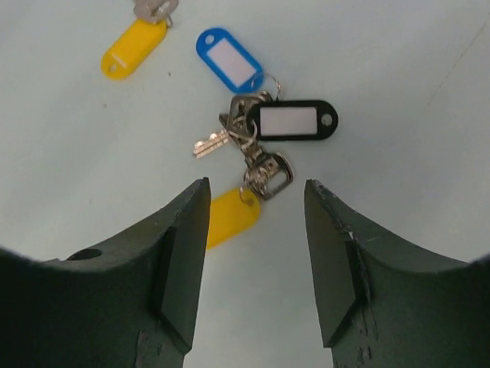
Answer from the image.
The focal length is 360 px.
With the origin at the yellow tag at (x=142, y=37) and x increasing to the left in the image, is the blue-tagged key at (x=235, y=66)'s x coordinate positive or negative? negative
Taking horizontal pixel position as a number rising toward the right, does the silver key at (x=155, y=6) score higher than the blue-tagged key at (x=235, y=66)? no
